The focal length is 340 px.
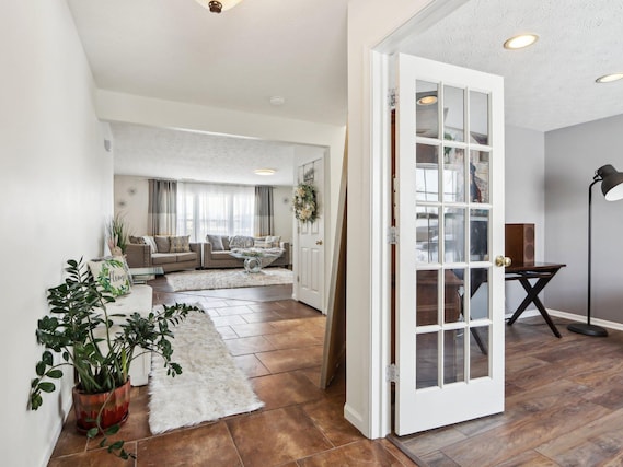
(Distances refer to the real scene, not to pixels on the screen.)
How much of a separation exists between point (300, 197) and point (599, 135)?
11.7 ft

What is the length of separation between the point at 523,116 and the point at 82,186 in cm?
443

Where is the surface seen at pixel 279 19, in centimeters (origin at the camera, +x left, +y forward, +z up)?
(20, 208, 133)

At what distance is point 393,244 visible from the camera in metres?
1.84

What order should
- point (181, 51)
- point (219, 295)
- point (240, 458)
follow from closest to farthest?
point (240, 458) < point (181, 51) < point (219, 295)

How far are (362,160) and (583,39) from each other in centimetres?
181

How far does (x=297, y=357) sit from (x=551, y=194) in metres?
3.80

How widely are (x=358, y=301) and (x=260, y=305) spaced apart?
3.13m

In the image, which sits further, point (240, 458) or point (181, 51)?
point (181, 51)

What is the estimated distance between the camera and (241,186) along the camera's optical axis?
1011cm

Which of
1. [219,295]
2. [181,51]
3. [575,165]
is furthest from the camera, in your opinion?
[219,295]

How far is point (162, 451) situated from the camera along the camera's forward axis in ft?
5.34

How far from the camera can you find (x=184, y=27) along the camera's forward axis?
7.02 feet

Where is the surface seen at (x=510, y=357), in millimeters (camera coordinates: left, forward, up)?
(-1725, 2993, -1075)

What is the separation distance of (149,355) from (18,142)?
5.62 ft

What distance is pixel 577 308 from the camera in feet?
13.6

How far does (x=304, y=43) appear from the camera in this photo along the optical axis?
2.36 m

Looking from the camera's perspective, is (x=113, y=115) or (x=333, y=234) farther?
(x=333, y=234)

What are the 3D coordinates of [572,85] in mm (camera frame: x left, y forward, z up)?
(-2284, 3054, 1299)

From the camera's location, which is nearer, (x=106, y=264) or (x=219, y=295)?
(x=106, y=264)

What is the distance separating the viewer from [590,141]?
4.02 meters

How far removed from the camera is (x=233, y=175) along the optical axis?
8373 mm

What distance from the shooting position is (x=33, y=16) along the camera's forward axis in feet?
4.48
